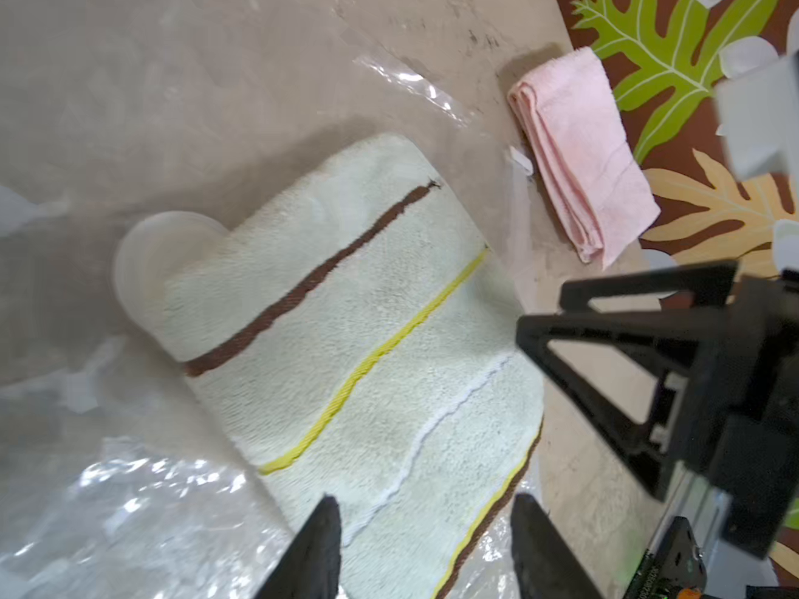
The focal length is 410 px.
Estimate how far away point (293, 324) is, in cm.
17.4
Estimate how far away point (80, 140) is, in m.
0.173
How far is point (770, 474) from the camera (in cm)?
11.7
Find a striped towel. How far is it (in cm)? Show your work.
Pixel: (336, 328)
Edge pixels: (262, 208), (489, 520)
Apparent size = √((489 - 262)² + (520 - 208)²) = 386 px
True size ≈ 18.9 cm
Distance = focal length · true size / apparent size = 410 · 18.9 / 386 = 20.1 cm
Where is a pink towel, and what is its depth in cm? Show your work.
Pixel: (559, 100)
Edge pixels: (546, 62), (625, 247)
Apparent size = √((625 - 546)² + (247 - 62)²) = 201 px
True size ≈ 18.7 cm
Distance = focal length · true size / apparent size = 410 · 18.7 / 201 = 38.1 cm
